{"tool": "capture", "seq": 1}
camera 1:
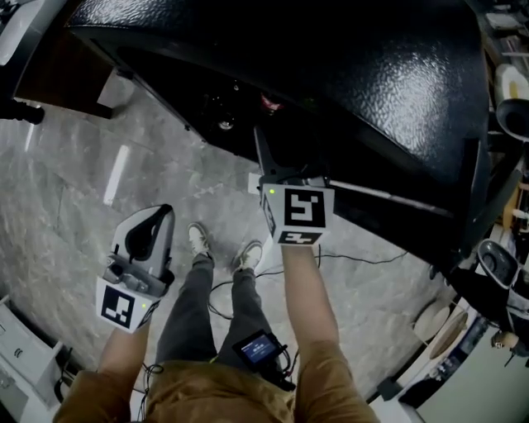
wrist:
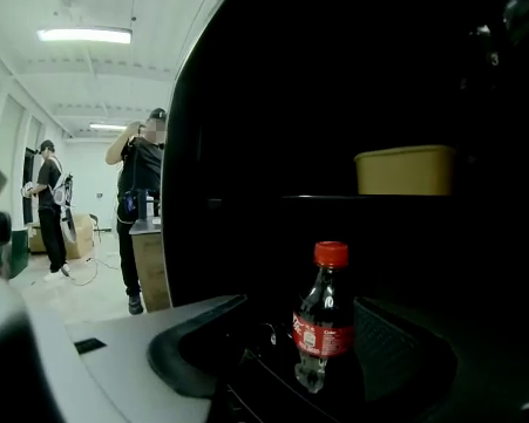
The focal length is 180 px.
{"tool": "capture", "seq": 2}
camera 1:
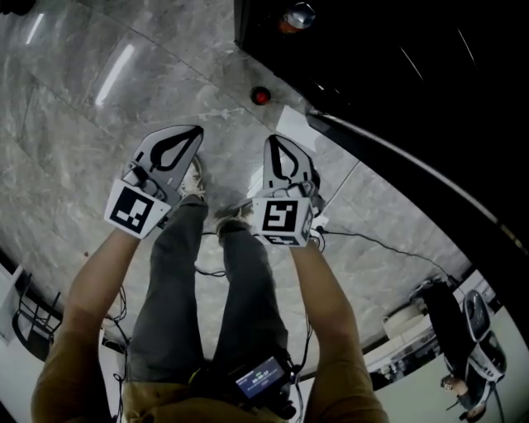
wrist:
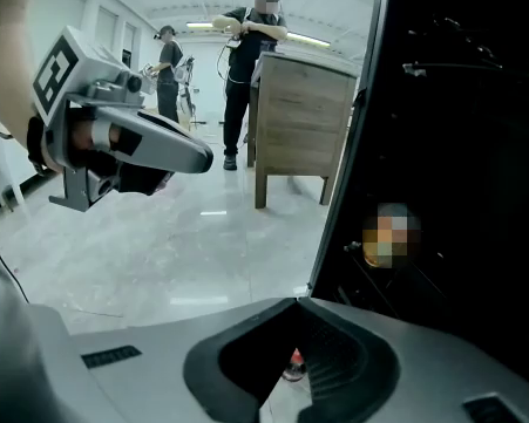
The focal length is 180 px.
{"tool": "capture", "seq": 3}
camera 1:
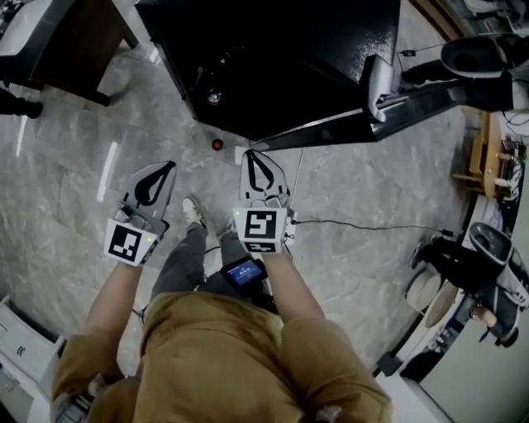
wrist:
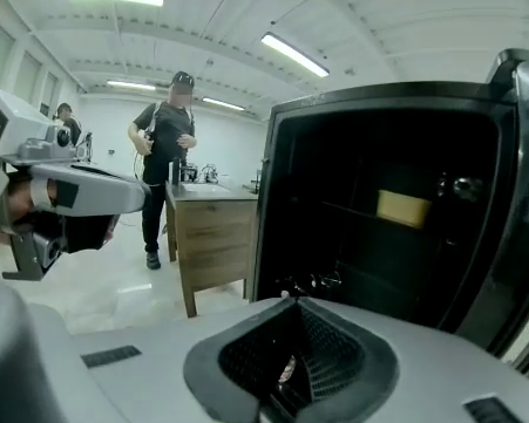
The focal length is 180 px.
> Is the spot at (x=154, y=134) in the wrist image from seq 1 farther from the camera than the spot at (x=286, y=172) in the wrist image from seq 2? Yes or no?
yes
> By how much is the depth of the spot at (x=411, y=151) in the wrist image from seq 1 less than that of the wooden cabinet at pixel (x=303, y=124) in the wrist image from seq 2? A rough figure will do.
67 centimeters
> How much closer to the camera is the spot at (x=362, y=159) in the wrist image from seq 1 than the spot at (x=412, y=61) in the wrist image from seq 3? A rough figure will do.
132 centimeters
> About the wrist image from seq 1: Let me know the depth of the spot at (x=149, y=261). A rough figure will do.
~72 centimeters
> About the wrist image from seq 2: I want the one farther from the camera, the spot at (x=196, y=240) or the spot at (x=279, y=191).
the spot at (x=279, y=191)
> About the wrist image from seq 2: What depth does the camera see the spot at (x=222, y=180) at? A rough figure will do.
~134 centimeters
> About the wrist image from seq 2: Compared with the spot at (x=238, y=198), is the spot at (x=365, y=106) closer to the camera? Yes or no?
yes
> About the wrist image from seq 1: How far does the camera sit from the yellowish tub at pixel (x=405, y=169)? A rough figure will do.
~11 centimeters
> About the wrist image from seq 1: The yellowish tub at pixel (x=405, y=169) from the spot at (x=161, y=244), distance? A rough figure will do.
~87 centimeters
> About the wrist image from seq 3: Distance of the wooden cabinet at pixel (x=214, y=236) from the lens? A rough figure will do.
~99 centimeters
